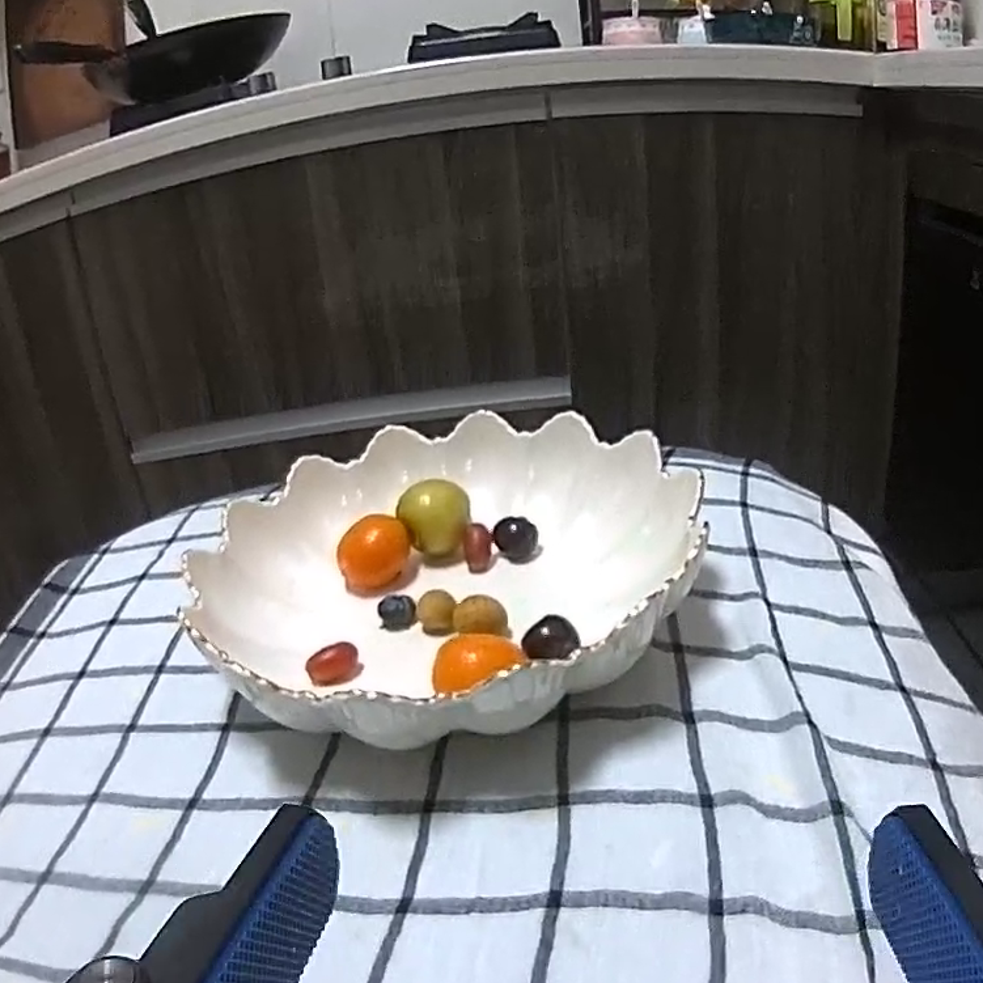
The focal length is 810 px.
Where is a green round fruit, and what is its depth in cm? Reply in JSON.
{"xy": [435, 509], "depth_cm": 47.2}
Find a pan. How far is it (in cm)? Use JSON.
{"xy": [166, 67], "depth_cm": 80.4}
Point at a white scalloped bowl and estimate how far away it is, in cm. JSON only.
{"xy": [625, 539], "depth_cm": 46.1}
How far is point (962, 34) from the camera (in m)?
0.749
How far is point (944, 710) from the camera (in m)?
0.349
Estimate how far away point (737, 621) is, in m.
0.426
